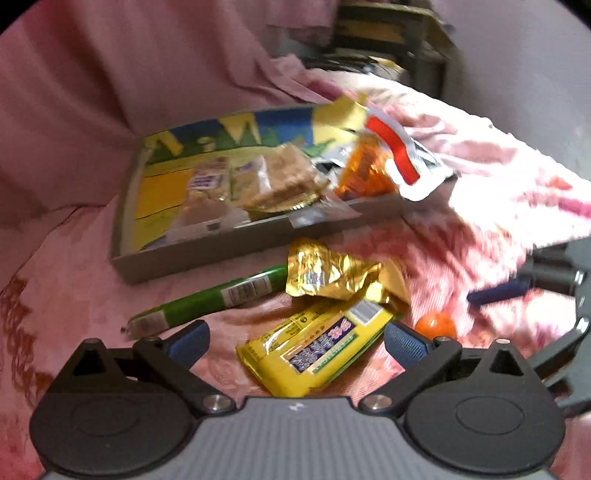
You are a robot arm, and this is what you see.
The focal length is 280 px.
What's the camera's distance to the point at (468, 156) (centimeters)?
36.2 cm.
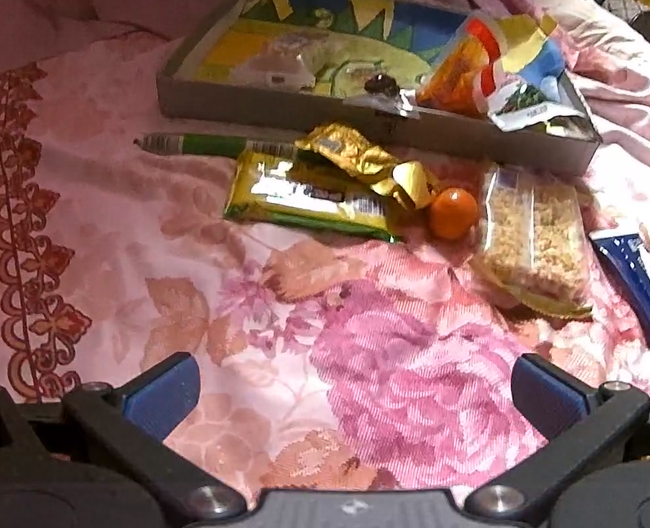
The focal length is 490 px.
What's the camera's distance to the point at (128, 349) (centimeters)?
23.3 cm.
